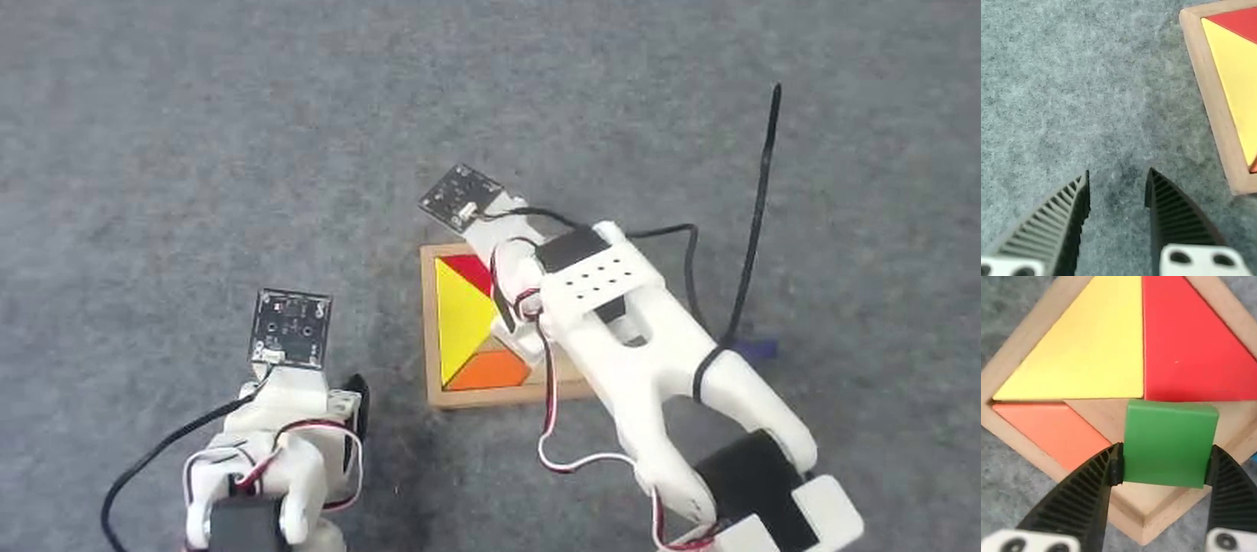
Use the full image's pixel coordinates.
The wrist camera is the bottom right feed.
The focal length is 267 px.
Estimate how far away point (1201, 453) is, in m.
0.110
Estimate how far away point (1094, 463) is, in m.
0.106
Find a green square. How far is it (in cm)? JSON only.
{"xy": [1170, 444], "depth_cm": 11.0}
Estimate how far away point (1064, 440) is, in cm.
13.1
